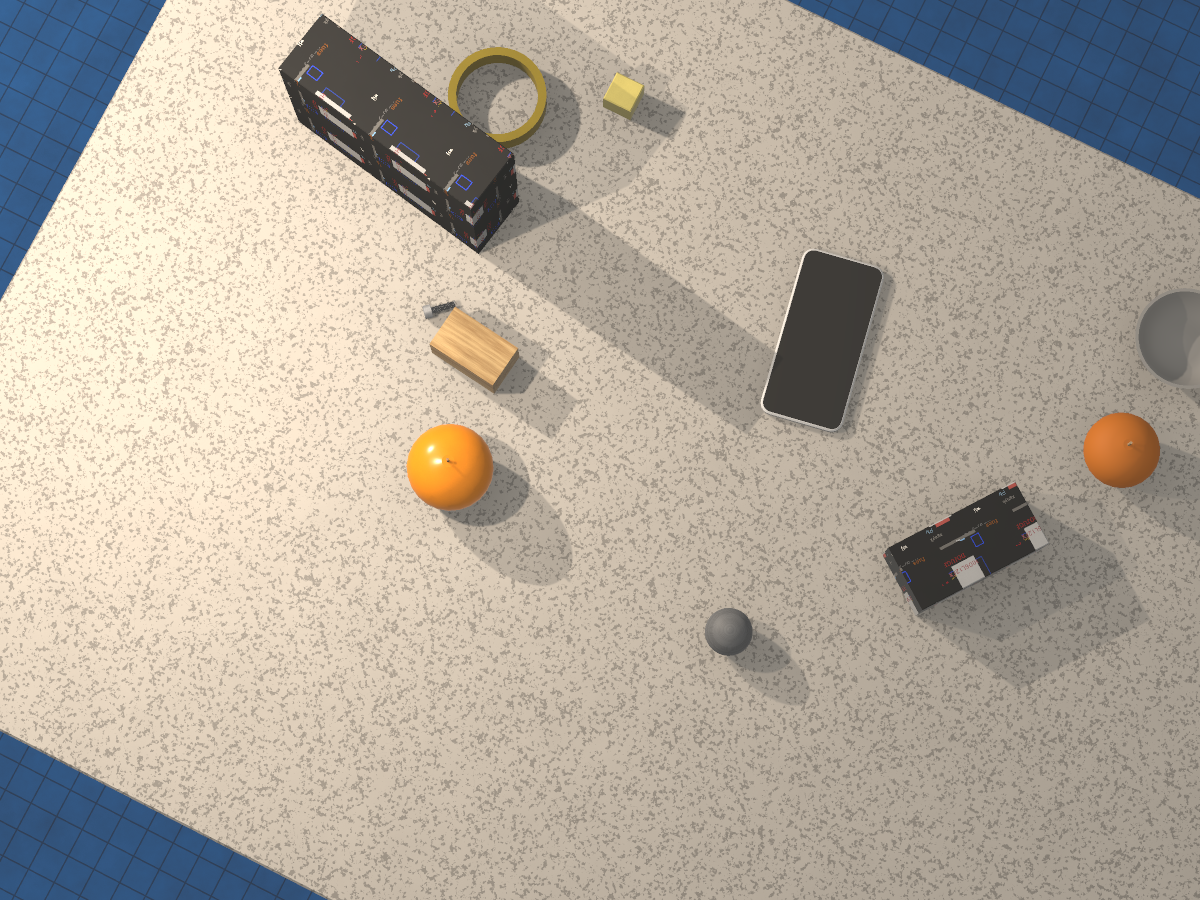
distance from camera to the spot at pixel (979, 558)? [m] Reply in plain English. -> Seen from the camera, the spot at pixel (979, 558) lies at a depth of 2.31 m.
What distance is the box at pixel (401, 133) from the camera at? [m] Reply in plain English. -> The camera is separated from the box at pixel (401, 133) by 2.26 m.
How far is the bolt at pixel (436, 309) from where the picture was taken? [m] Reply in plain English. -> The bolt at pixel (436, 309) has a depth from the camera of 2.39 m.
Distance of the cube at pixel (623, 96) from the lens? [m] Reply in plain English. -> The z-distance from the camera to the cube at pixel (623, 96) is 2.40 m.
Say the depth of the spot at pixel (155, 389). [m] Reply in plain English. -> The estimated depth of the spot at pixel (155, 389) from the camera is 2.39 m.
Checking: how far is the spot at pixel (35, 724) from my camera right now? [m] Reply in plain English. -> In camera coordinates, the spot at pixel (35, 724) has a depth of 2.34 m.
